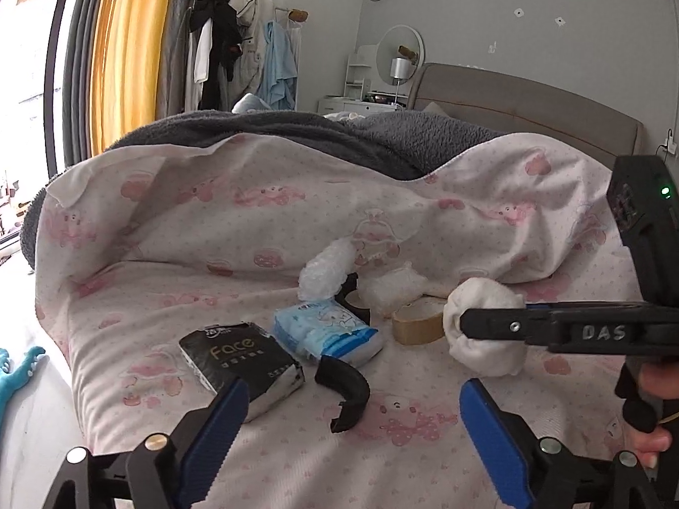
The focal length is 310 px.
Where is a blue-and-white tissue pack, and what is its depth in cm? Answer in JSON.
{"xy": [313, 329], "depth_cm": 21.8}
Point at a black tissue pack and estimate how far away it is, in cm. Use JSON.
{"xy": [221, 353], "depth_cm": 17.9}
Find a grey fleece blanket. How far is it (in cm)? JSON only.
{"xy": [403, 145], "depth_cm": 38.2}
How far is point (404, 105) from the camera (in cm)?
192.4
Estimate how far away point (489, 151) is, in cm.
30.3
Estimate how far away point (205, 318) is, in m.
0.23
